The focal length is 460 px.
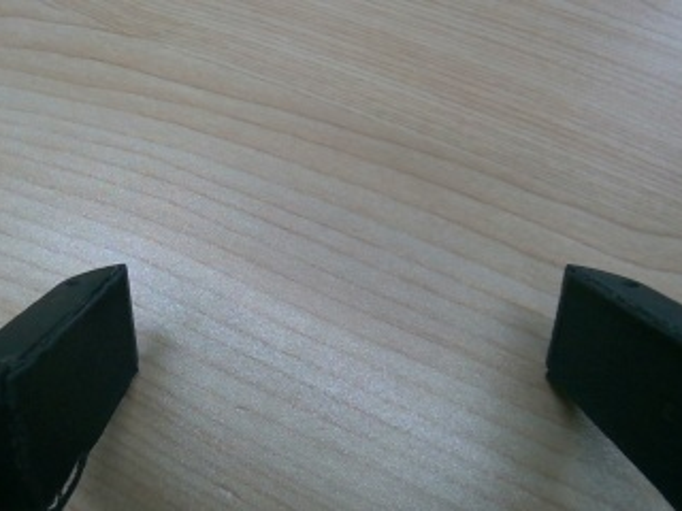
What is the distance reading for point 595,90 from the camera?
144mm

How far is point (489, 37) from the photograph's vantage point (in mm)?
152

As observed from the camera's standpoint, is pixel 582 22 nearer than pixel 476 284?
No

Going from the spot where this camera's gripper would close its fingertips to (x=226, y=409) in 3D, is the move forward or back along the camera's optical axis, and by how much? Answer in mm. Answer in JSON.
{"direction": "back", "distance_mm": 19}

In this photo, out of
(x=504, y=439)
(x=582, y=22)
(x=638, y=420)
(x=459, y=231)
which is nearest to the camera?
(x=638, y=420)

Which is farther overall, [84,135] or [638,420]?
[84,135]

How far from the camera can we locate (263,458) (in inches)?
3.55

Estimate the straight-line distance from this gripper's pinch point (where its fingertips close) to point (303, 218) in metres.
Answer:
0.018

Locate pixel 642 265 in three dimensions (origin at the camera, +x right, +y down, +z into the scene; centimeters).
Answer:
(7.2, 0.2, 11.7)

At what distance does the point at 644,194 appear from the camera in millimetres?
127

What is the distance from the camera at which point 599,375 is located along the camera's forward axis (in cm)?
7.9

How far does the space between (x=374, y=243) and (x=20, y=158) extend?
0.320ft

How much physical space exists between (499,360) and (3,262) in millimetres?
117

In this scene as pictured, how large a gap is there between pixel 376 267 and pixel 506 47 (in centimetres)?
9.0

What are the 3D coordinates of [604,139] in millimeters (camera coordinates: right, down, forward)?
(73, -32, 135)

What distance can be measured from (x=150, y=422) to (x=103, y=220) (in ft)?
0.170

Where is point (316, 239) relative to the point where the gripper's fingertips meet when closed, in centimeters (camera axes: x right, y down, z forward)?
(-0.5, -1.0, 0.1)

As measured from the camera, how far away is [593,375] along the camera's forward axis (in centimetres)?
8.0

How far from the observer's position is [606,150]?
0.436 ft

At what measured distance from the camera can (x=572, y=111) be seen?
13.9 centimetres

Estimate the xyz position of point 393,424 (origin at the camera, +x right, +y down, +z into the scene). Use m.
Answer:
(0.010, 0.034, 0.095)

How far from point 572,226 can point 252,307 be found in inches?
3.21

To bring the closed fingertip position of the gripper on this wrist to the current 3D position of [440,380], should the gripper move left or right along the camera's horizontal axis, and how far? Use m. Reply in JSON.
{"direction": "right", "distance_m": 0.022}

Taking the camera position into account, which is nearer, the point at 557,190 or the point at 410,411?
the point at 410,411

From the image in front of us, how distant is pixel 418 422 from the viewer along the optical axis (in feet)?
0.315

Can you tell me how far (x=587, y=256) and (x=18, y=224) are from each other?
140mm

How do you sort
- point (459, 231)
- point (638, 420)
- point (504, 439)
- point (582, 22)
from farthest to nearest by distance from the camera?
point (582, 22) > point (459, 231) > point (504, 439) > point (638, 420)
